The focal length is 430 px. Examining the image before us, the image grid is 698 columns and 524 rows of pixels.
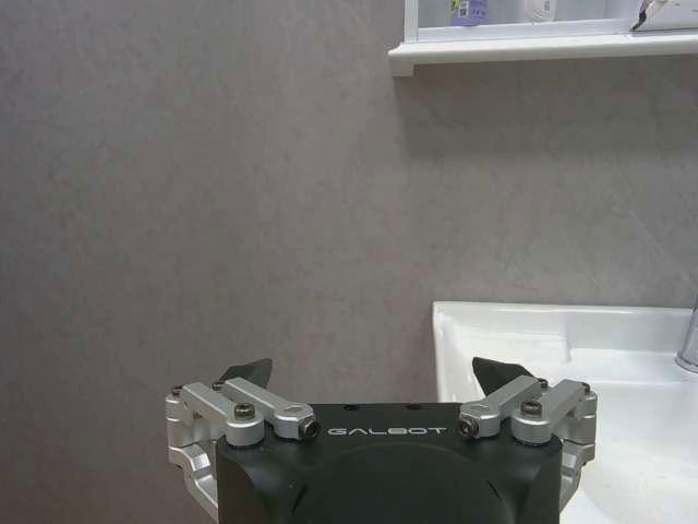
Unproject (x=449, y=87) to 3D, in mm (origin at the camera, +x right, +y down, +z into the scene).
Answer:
(153, -274, 655)

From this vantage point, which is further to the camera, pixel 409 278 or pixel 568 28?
pixel 409 278

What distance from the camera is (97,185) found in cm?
77.4

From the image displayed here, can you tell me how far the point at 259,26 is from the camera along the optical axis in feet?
2.200

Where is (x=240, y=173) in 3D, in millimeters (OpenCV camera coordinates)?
(-187, -161, 734)

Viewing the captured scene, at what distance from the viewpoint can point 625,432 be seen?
60.8 cm

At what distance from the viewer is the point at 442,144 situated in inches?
26.67

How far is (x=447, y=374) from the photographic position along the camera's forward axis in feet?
1.834

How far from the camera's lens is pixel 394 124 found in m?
0.680

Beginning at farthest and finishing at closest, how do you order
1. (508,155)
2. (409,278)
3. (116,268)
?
(116,268), (409,278), (508,155)

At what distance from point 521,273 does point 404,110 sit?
0.327 metres

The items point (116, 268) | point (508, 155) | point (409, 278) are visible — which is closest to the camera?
point (508, 155)

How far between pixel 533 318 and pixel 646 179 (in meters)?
0.269

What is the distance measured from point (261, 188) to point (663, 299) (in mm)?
689

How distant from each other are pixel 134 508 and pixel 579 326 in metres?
1.014

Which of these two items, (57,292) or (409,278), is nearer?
(409,278)

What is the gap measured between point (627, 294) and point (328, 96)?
0.581m

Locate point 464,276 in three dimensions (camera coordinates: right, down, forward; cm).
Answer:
(19.3, 1.6, 72.7)

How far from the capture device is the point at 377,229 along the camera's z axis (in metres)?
0.727

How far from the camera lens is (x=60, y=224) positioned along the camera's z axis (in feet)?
2.639

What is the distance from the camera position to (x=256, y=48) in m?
0.680

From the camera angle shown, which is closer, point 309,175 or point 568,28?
point 568,28

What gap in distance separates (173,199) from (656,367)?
83.1 cm
